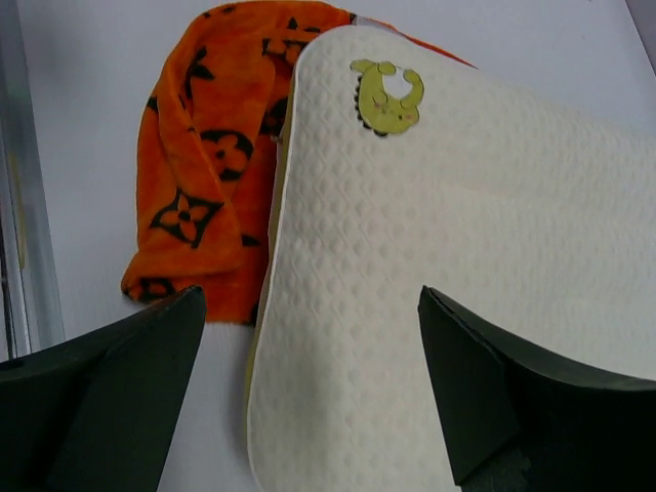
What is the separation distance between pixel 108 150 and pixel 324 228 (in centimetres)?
24.4

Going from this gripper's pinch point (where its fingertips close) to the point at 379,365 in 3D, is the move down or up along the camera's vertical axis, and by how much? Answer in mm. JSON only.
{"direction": "down", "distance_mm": 54}

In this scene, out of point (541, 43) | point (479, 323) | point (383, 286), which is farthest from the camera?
point (541, 43)

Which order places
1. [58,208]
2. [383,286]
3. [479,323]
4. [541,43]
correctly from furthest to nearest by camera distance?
1. [541,43]
2. [58,208]
3. [383,286]
4. [479,323]

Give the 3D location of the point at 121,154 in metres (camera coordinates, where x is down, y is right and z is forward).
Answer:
(-0.092, -0.194, 0.374)

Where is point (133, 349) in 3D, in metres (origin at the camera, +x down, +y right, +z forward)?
(0.023, -0.046, 0.095)

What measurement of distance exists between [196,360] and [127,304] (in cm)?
7.7

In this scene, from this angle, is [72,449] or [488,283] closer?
[72,449]

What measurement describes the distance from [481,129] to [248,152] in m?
0.195

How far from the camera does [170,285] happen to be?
330mm

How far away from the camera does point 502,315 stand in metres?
0.281

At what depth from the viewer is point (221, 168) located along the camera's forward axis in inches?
13.98

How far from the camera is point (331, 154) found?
0.269 m

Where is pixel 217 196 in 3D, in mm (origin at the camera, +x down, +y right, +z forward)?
(-47, -93, 337)

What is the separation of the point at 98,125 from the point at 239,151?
14.2cm

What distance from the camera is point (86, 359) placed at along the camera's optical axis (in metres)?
0.080

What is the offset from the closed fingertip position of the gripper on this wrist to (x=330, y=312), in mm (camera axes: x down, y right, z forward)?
(21, 8, 103)

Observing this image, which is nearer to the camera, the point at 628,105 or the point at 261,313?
the point at 261,313

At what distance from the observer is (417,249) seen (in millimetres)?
261

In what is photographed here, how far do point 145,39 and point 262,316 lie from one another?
316 mm

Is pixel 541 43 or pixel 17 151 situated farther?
pixel 541 43

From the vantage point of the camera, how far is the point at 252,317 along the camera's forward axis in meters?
0.357

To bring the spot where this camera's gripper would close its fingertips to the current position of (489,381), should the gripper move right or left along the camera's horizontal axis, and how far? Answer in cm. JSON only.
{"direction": "right", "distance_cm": 4.1}

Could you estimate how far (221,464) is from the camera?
338 mm

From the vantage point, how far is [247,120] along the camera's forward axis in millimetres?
362

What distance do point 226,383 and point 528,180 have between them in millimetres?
296

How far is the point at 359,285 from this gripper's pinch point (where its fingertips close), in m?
0.108
